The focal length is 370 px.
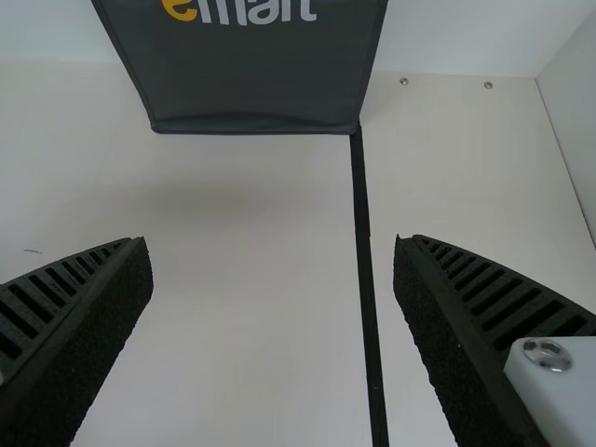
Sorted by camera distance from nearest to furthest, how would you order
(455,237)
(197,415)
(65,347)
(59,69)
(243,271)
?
(65,347), (197,415), (243,271), (455,237), (59,69)

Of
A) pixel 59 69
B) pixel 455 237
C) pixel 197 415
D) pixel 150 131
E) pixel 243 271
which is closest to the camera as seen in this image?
pixel 197 415

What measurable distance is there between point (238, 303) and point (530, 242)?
1.263 ft

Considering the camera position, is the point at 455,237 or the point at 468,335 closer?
the point at 468,335

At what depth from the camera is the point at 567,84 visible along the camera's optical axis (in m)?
0.54

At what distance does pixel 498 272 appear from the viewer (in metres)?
0.09

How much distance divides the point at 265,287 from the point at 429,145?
31.7cm

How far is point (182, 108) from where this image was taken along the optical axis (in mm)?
487

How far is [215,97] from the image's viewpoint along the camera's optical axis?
0.46 metres

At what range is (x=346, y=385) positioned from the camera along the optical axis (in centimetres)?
39.5

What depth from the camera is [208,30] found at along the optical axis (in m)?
0.37

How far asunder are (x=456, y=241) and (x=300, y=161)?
0.771 ft

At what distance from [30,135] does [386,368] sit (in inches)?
22.37

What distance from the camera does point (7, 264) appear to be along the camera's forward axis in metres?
0.43

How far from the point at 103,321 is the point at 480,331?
0.08m

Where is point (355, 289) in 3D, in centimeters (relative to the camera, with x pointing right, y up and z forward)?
(6.8, -7.9, 44.1)

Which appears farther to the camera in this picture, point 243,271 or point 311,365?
point 243,271

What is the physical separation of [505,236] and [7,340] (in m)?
0.53

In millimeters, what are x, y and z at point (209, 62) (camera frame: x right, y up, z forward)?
(-101, 181, 411)

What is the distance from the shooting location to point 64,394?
2.80 inches

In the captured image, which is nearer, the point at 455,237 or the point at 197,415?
the point at 197,415

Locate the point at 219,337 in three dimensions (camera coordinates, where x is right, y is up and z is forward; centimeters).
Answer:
(-8.9, -12.8, 41.0)

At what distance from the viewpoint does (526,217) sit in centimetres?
49.5
